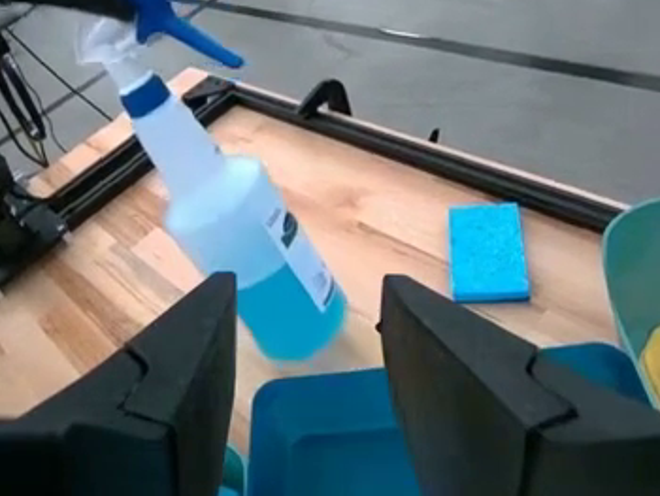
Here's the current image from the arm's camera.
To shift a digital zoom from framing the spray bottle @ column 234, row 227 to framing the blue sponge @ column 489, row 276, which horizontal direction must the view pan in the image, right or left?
right
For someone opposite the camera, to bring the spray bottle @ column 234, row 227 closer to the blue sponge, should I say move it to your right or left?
left
